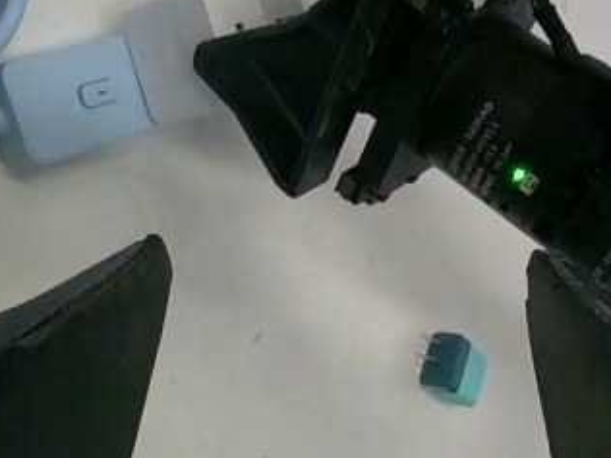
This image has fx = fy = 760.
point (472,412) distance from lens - 23.6 inches
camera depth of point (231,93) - 11.5 inches
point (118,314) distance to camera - 5.0 inches
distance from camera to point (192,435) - 15.8 inches
